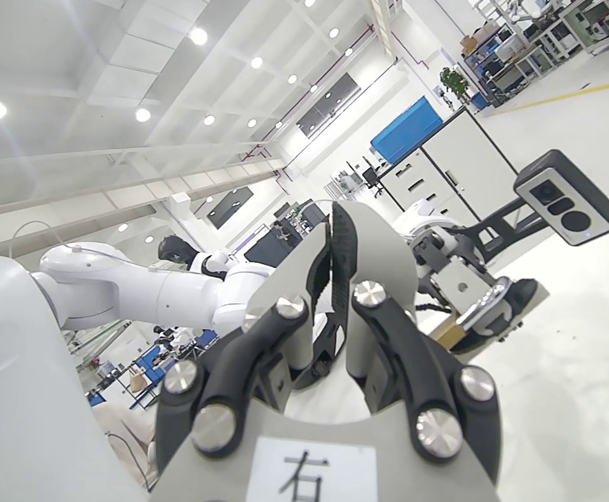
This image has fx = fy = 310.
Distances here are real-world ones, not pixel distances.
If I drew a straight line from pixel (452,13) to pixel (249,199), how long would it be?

around 5.17 meters

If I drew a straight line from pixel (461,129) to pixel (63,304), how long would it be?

around 2.16 meters

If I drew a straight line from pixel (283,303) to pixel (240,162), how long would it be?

around 7.27 meters

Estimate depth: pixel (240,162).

around 6.93 meters

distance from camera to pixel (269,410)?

around 0.08 meters

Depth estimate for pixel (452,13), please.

around 4.52 meters

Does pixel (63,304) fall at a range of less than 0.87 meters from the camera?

yes

